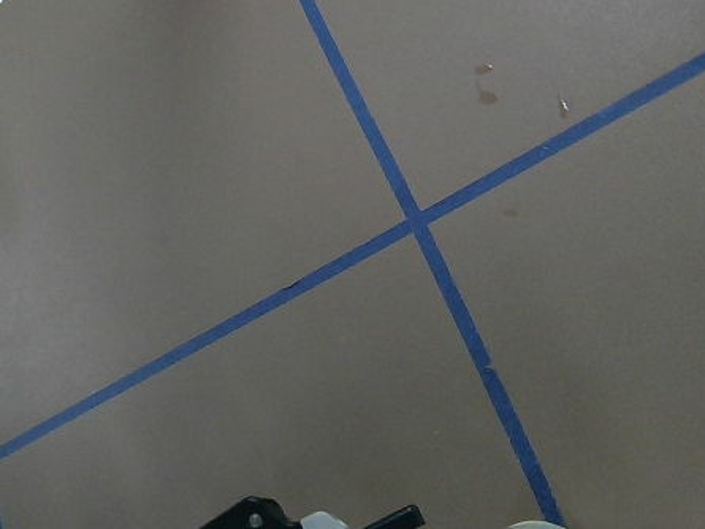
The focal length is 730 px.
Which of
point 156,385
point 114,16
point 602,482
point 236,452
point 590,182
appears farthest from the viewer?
point 114,16

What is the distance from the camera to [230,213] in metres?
0.529

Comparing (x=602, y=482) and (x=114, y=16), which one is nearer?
(x=602, y=482)

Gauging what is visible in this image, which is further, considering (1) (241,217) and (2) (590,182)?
(1) (241,217)

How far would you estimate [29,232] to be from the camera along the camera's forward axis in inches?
23.76

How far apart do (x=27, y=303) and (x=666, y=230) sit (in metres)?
0.476

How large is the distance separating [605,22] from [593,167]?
90mm

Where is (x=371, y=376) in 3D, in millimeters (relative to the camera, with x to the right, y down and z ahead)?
(12, 71, 463)

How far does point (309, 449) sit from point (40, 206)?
1.052 ft

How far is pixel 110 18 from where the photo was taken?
24.31 inches

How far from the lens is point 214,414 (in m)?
0.500

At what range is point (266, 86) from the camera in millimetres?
540

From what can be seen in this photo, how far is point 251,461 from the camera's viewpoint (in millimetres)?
481

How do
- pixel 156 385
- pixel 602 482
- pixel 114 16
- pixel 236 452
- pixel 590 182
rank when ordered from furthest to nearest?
pixel 114 16
pixel 156 385
pixel 236 452
pixel 590 182
pixel 602 482

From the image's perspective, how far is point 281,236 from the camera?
1.669 feet

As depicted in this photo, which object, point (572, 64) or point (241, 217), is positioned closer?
point (572, 64)

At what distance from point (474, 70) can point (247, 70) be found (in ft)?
0.565

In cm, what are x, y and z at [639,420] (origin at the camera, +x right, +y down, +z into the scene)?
(15.4, 8.4, 40.0)

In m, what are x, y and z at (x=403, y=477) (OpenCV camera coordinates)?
(0.031, 0.129, 0.441)

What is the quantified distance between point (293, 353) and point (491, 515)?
161 mm

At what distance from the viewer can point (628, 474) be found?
0.397 metres

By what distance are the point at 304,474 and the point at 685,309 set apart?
24.4 cm

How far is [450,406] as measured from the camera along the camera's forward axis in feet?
1.443
